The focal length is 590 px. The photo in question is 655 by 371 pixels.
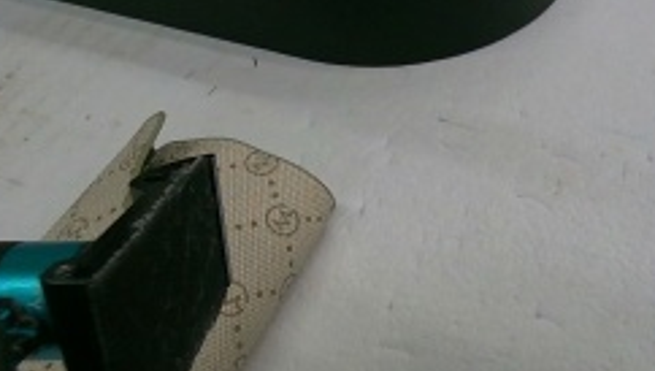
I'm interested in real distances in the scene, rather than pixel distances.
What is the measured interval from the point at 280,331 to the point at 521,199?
0.077m

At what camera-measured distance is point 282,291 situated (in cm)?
15.1

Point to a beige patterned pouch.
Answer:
(236, 247)

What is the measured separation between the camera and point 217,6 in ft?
0.738

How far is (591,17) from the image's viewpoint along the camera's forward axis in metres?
0.211

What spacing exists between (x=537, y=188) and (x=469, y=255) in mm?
31

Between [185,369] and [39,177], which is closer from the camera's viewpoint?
[185,369]

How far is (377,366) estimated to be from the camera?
14.0 centimetres

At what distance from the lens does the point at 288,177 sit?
0.512ft

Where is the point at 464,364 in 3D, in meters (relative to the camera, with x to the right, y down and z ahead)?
(0.033, 0.043, 0.136)

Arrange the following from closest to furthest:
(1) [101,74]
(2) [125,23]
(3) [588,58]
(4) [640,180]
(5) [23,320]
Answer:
(5) [23,320], (4) [640,180], (3) [588,58], (1) [101,74], (2) [125,23]

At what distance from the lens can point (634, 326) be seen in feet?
0.437

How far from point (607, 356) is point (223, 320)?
90mm

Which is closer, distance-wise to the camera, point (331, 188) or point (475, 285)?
point (475, 285)

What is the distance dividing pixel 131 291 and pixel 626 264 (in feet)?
0.403

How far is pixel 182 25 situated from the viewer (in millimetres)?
245

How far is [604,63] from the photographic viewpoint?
0.195 m

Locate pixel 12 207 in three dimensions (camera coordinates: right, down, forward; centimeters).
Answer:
(-9.8, 0.7, 19.9)
